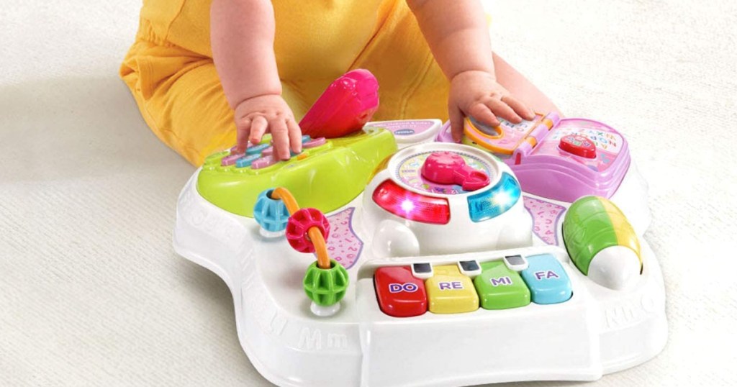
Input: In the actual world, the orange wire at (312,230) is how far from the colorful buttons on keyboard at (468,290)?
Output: About 12.9 centimetres
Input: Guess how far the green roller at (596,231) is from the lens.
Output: About 111.6 centimetres
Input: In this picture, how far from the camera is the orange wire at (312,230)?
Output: About 108.9 centimetres
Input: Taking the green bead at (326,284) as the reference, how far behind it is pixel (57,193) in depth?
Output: About 31.4 centimetres
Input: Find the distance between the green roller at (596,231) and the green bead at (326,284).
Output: About 22.2 centimetres
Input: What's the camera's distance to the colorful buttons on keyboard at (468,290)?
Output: About 106.3 centimetres
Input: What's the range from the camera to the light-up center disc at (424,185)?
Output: About 115.8 centimetres
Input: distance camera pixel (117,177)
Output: About 141.0 centimetres
